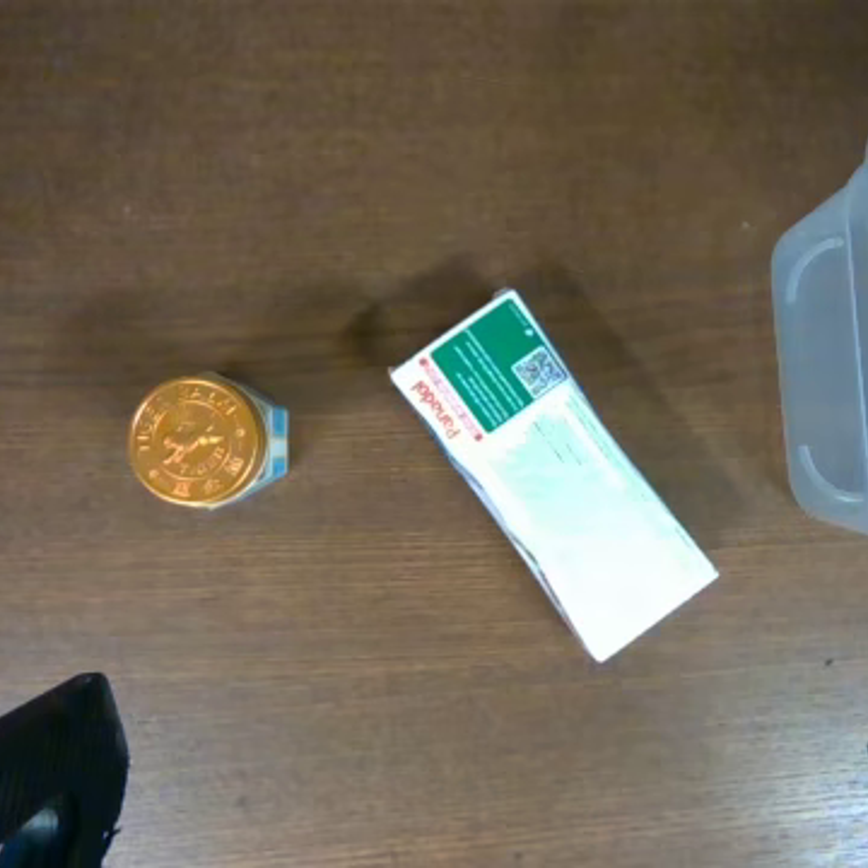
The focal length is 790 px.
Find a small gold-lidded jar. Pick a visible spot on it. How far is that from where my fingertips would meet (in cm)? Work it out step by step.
Where the fingertips would meet: at (502, 713), depth: about 9.5 cm
Small gold-lidded jar: at (208, 425), depth: about 23.3 cm
Ahead = object depth - fingertip depth = 23.3 - 9.5 = 13.8 cm
Right of the fingertips: about -8.9 cm
Down from the fingertips: about -3.7 cm
Distance = sqrt(ahead^2 + right^2 + down^2) = sqrt(13.8^2 + (-8.9)^2 + (-3.7)^2) = 16.8 cm
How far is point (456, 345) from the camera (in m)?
0.264
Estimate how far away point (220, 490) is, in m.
0.234
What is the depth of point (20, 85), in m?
0.282
